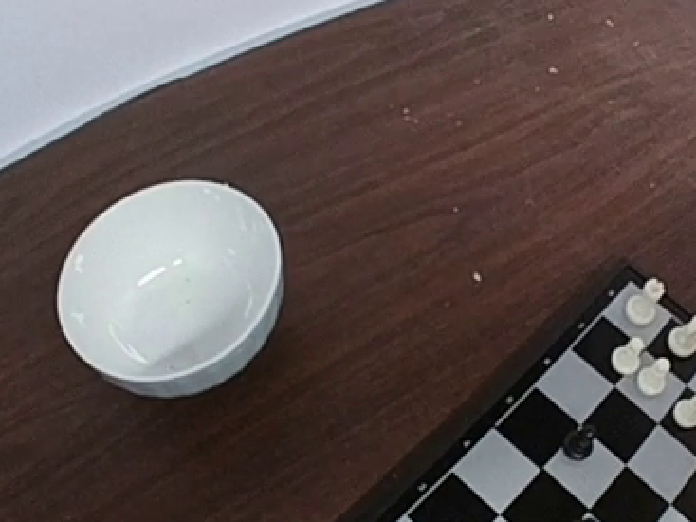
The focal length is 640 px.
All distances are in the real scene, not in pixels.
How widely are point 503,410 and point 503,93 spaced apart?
0.27 m

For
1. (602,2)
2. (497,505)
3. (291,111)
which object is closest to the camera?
(497,505)

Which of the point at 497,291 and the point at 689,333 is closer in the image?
the point at 689,333

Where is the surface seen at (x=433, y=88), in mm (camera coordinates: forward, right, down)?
(484, 65, -135)

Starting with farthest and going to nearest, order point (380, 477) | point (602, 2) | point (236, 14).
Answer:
point (602, 2)
point (236, 14)
point (380, 477)

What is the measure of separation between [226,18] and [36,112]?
0.583ft

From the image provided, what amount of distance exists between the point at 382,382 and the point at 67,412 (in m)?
0.18

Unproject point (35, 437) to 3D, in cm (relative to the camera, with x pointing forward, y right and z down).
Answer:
(32.8, -18.1, 9.6)

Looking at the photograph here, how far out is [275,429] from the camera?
32.7 cm

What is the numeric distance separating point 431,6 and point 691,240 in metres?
0.31

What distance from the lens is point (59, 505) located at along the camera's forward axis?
30.4 cm

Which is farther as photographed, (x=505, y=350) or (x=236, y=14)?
(x=236, y=14)

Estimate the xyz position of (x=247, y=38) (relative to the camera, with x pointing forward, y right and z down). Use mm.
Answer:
(548, -90, -199)

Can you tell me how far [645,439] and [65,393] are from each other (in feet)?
1.06

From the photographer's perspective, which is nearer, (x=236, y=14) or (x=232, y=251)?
(x=232, y=251)

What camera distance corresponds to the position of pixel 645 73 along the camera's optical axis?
50.0 centimetres

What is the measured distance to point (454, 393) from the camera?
335 mm

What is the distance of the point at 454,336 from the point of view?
356 millimetres

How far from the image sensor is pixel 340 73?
0.50 m

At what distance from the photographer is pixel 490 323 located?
0.36 metres

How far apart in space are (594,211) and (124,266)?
0.30 m

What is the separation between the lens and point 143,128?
18.55 inches

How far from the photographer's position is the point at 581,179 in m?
0.42
